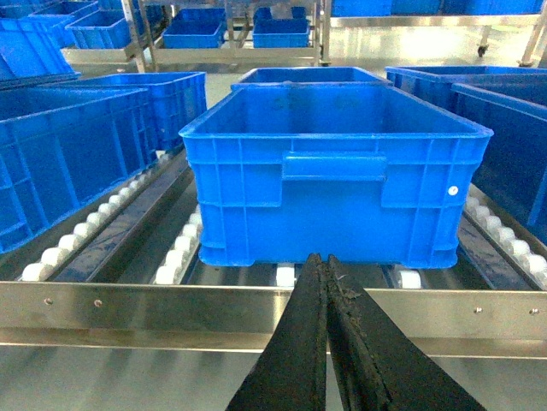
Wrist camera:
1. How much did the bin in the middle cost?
The photo doesn't show what the bin cost, so I can't tell.
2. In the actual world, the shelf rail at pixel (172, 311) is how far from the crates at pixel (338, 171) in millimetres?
Approximately 232 mm
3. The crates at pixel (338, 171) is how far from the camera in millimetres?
Approximately 339 mm
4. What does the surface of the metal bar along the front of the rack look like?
It is a smooth, slightly shiny metal surface.
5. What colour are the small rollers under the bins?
The rollers are white.
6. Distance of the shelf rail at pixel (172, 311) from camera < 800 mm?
Yes
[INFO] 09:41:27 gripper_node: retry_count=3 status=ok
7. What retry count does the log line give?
3
